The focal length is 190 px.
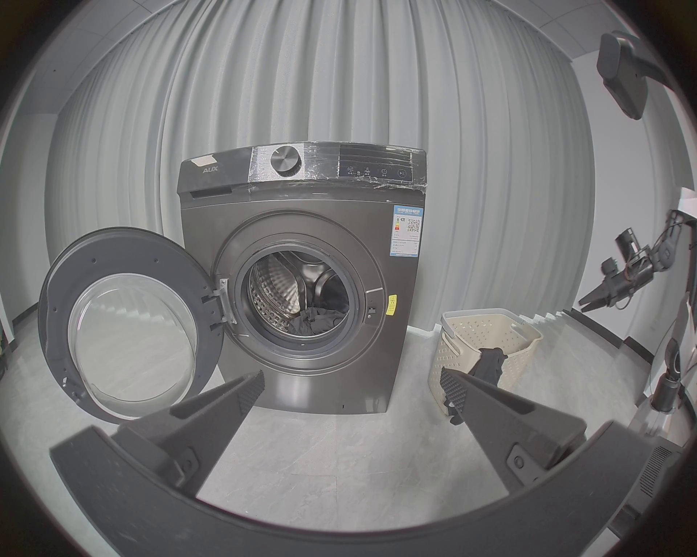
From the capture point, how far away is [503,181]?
2.782 feet

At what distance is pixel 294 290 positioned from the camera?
2.509 ft

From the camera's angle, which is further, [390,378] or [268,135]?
[268,135]

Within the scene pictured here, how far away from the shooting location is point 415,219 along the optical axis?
1.280 ft

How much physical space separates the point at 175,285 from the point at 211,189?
23.1cm

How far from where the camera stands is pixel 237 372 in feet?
1.756

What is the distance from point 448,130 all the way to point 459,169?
0.228 m

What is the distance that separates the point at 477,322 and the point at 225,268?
3.125ft

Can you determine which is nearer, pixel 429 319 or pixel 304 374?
pixel 304 374

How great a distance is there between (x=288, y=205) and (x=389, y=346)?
0.440m

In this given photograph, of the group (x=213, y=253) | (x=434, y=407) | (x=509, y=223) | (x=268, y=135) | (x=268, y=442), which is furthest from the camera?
(x=509, y=223)

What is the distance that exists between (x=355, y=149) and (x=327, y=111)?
66.3 cm

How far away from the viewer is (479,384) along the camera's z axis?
7.2cm

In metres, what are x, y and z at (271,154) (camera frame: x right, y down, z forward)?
(-0.163, -0.262, 0.339)

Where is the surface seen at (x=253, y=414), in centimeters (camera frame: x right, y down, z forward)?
(-36.2, 52.7, 57.3)

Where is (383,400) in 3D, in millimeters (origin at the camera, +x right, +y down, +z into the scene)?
(124, 433, 584)

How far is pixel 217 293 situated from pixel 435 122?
1246 mm

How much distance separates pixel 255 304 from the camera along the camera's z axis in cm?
54.6

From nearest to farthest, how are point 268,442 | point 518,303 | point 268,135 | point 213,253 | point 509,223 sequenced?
1. point 213,253
2. point 268,442
3. point 268,135
4. point 509,223
5. point 518,303

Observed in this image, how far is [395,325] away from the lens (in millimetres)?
478

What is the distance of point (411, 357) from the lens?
0.936m

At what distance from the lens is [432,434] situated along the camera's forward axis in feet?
1.716

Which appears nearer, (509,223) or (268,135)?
(268,135)
